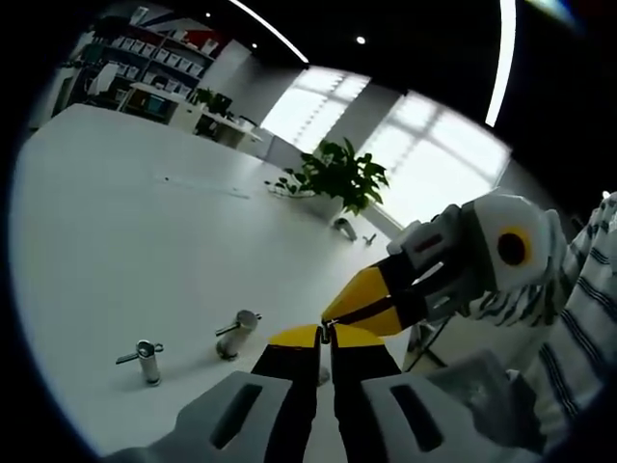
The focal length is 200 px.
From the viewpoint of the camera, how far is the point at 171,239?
9.33 inches

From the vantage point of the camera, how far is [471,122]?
5.992 ft

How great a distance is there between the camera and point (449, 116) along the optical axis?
2004mm

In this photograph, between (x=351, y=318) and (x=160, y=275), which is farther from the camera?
(x=160, y=275)

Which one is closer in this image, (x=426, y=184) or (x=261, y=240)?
(x=261, y=240)

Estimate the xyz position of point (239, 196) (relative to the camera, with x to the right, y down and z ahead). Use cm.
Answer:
(-22.7, -10.9, 52.6)

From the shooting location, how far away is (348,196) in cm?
83.1

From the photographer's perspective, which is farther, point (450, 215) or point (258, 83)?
point (258, 83)

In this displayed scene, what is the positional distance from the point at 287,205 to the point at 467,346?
2381 millimetres

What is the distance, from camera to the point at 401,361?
33.0 centimetres

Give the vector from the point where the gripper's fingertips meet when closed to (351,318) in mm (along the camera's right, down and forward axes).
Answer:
(16, -4, 9)

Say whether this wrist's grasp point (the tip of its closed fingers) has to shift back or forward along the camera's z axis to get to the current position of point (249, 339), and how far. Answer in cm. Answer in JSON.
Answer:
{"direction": "forward", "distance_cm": 8.8}

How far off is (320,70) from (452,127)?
2.883 meters

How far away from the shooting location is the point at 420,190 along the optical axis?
2247 millimetres

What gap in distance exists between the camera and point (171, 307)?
164mm

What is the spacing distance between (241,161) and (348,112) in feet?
8.326

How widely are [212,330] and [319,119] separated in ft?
11.807

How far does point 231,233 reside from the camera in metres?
0.361

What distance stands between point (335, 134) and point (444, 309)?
311.3 cm

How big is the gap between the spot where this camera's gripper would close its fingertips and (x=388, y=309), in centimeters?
4.2

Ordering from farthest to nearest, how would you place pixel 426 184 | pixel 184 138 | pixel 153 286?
pixel 426 184 → pixel 184 138 → pixel 153 286

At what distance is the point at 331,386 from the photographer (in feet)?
0.671

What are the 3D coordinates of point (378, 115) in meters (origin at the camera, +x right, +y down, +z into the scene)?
(0.818, -1.728, 2.480)

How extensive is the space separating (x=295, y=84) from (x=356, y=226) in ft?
13.004

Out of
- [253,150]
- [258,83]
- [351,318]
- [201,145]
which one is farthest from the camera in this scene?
[258,83]

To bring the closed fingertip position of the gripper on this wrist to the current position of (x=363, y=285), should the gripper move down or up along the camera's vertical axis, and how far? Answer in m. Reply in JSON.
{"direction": "up", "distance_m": 0.026}

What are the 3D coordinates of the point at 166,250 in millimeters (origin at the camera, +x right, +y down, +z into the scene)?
(-210, 20, 217)
